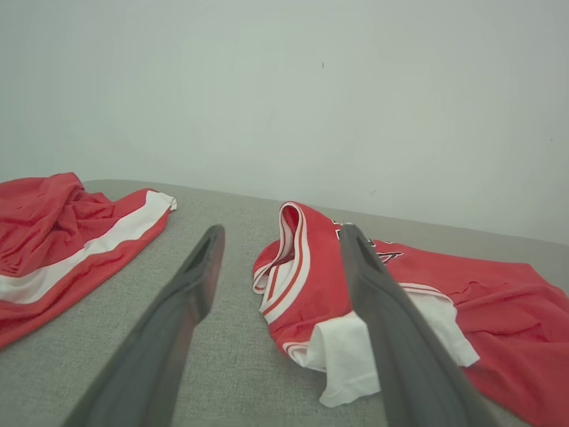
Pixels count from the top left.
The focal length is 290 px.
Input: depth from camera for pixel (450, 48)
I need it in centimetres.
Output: Approximately 59.6 centimetres.
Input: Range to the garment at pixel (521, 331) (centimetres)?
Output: Approximately 27.0 centimetres.
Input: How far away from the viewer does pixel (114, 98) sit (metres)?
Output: Approximately 0.620 metres.
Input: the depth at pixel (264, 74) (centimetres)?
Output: Approximately 60.9 centimetres.
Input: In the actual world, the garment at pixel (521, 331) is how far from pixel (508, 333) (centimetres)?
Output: Approximately 1.9 centimetres.
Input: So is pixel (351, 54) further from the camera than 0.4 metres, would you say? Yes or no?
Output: Yes.
